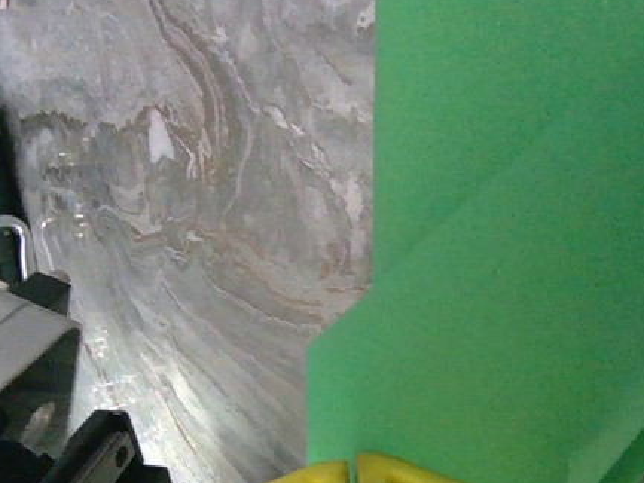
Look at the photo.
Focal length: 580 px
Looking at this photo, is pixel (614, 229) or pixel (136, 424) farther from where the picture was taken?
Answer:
Pixel (136, 424).
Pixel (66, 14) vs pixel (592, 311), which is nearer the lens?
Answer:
Pixel (592, 311).
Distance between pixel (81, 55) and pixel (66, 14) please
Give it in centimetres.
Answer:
About 2.5 cm.
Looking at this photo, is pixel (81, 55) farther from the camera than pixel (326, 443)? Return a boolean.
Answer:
True
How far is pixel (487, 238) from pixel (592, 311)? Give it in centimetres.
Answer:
About 1.7 cm.
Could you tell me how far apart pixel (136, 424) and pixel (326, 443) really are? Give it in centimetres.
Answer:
About 21.3 cm.
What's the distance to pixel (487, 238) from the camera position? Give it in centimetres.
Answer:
About 8.0 cm.
